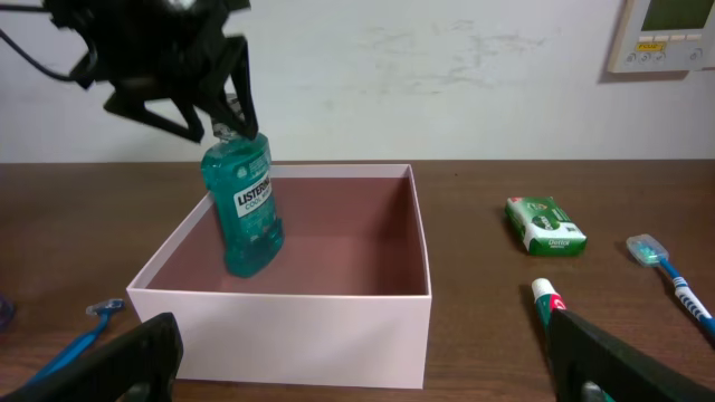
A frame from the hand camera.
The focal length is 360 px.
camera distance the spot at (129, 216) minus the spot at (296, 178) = 10 cm.
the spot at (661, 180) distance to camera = 54 cm.
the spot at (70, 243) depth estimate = 44 cm.
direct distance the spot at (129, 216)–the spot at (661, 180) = 77 cm.
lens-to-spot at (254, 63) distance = 57 cm.
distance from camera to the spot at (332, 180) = 39 cm.
